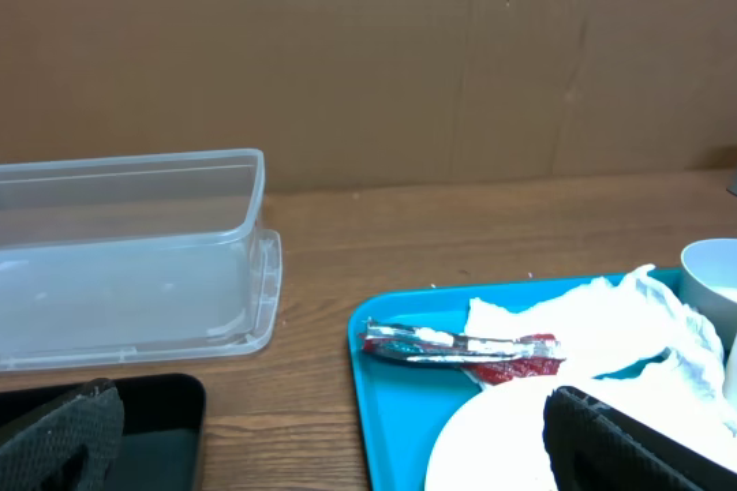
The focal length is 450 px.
- To tow the bowl located at (724,263) toward the nearer side edge of the picture, do you pull it left?
- No.
- Of two statements, 'the bowl located at (724,263) is left of the centre' and 'the bowl located at (724,263) is right of the centre', which is false, the second or the first?
- The first.
